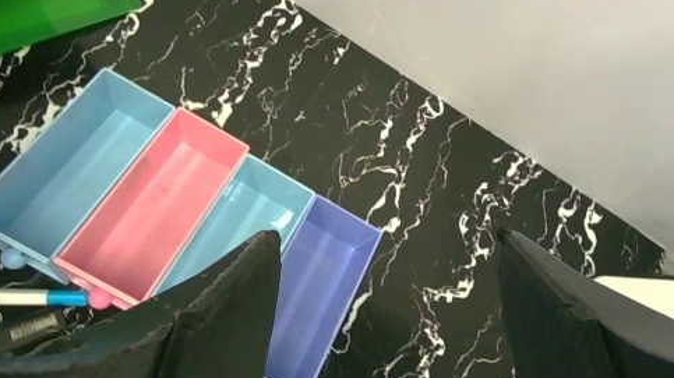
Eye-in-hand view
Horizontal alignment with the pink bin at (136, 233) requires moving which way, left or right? left
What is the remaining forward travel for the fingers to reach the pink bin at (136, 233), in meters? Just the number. 0.201
